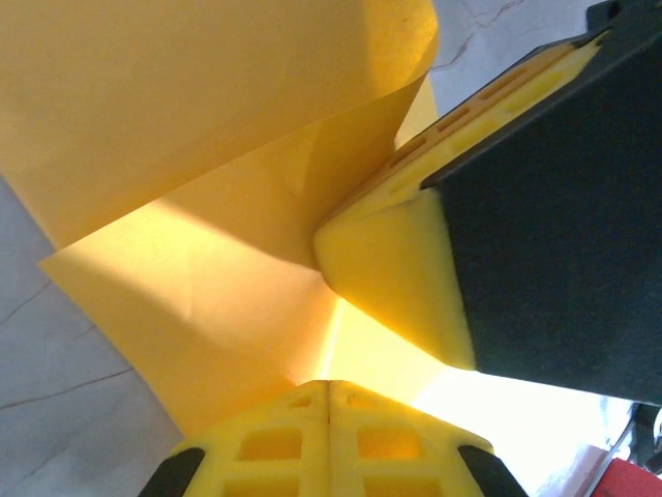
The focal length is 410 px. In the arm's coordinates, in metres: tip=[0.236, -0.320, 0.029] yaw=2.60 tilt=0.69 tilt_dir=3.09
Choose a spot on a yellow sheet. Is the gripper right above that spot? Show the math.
Yellow sheet: pixel (199, 280)
Spot straight below the gripper: (302, 385)
Error right in the image ≈ -0.025 m
Error up in the image ≈ 0.030 m
Image right, in the arm's axes = (cos(yaw), sin(yaw)) = (cos(2.60), sin(2.60)) = (-0.857, 0.516)
Image up, in the arm's axes = (-sin(yaw), cos(yaw)) = (-0.516, -0.857)
Move = error right × image right + error up × image up = -0.025 × (-0.857, 0.516) + 0.030 × (-0.516, -0.857) = (0.006, -0.039) m
Goal = tip + move = (0.236, -0.320) + (0.006, -0.039) = (0.242, -0.359) m
Length of the move = √(0.006² + (-0.039)²) = 0.039 m
Lined up (within 0.02 m)? 0.039 ≥ 0.02, so no
